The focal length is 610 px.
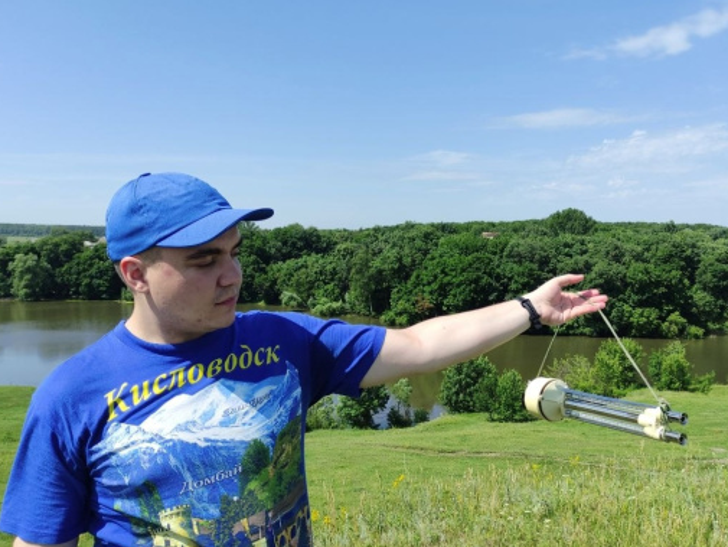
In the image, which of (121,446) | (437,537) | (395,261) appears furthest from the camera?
(395,261)

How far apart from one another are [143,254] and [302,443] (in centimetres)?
76

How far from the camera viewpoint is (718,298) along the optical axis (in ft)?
164

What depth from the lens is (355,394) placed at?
7.36 ft

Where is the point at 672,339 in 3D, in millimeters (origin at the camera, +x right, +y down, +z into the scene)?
(22232, 4784, 43097)

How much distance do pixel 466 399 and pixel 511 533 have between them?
23055 millimetres

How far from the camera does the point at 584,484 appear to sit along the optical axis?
5672mm

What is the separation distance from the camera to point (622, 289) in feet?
146

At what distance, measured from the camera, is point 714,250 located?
51.8 metres

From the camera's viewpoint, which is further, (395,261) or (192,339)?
(395,261)

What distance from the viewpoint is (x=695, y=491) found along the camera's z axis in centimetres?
521

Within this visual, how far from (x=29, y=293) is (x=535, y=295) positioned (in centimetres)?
7769

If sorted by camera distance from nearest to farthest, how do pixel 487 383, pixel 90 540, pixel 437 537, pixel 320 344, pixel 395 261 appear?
pixel 320 344 → pixel 437 537 → pixel 90 540 → pixel 487 383 → pixel 395 261

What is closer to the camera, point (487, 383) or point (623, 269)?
point (487, 383)

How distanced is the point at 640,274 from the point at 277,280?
3850 cm

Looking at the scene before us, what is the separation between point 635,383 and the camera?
2695 centimetres

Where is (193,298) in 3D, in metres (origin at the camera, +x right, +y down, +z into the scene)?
(-0.46, 0.07, 1.69)

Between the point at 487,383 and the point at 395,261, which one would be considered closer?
the point at 487,383

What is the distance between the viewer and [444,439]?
16.8 metres

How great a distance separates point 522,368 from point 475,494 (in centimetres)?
3179

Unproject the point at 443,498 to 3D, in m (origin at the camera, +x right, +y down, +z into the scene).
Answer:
(0.75, 2.13, 5.74)

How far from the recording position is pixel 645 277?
1698 inches

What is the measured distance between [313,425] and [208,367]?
24770 mm
